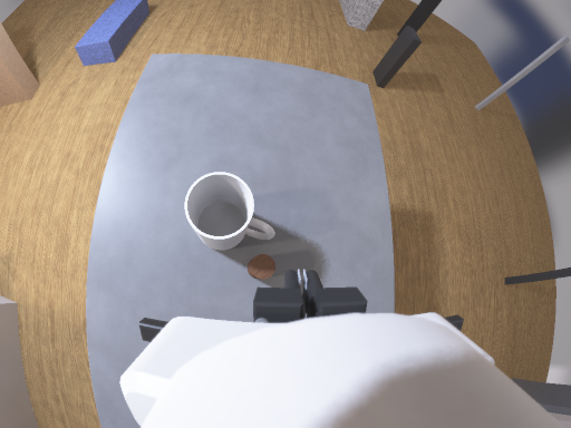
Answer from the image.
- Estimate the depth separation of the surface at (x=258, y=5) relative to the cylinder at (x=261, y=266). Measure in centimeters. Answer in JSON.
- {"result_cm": 131.1}
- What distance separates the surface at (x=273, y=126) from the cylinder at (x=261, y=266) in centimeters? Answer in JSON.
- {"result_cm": 26.6}
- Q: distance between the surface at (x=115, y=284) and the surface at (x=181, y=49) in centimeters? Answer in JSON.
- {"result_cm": 166.4}
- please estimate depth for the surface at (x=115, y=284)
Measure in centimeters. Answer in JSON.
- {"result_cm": 30.3}
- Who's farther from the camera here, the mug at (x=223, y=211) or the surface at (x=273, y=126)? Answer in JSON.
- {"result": "surface at (x=273, y=126)"}
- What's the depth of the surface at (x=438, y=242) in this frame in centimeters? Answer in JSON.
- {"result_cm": 136.3}
